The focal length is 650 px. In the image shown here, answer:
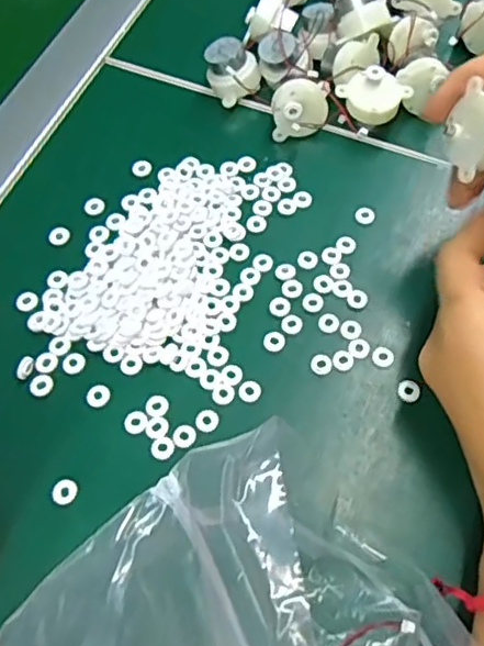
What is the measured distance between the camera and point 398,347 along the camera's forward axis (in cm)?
32.9

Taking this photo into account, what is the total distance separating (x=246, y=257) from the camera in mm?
357

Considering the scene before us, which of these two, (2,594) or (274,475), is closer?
(274,475)

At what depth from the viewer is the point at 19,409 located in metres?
0.331

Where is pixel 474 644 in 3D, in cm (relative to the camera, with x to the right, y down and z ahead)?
(8.2, 11.3, 23.0)

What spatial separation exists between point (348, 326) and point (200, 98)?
0.182 meters

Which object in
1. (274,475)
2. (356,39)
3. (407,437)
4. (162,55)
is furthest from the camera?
(162,55)

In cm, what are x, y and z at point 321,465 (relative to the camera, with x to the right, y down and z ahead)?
(3.7, 6.6, 30.6)

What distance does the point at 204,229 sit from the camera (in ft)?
1.192

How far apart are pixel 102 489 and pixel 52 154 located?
0.660 ft

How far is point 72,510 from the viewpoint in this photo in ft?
1.006

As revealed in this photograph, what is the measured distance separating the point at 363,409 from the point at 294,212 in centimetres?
12.0

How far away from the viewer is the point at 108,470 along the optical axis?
313 millimetres

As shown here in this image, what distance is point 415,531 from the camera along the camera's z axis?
29.4 cm

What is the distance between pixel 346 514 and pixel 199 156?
21.8 centimetres

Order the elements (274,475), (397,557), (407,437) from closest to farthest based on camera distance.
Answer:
(274,475), (397,557), (407,437)

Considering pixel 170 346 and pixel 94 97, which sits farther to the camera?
pixel 94 97

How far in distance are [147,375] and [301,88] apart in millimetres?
182

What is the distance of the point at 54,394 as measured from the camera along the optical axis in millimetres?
332

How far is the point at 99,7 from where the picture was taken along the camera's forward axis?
1.505ft

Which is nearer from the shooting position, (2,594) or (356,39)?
(2,594)

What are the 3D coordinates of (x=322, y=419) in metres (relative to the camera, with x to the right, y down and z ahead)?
(0.039, 0.046, 0.316)

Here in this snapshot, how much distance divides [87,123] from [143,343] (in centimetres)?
15.8
